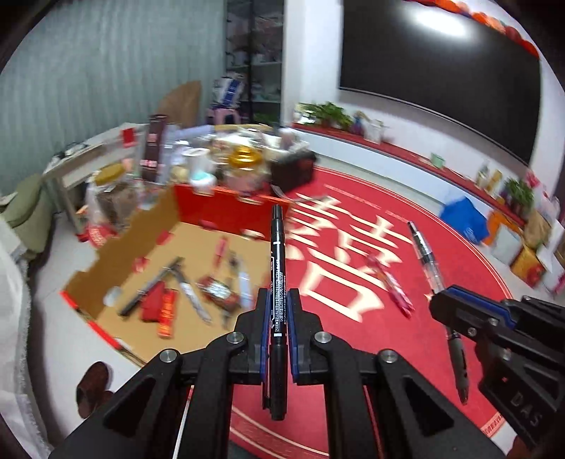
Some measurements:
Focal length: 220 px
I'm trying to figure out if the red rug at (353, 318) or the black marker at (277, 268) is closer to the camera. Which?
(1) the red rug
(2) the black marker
(2)
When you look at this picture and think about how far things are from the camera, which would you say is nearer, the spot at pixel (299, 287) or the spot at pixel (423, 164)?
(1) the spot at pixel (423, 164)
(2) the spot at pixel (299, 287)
(2)
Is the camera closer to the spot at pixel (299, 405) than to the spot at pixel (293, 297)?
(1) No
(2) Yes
(1)
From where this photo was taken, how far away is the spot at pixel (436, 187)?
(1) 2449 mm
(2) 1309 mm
(2)
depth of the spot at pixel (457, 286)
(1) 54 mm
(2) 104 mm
(2)
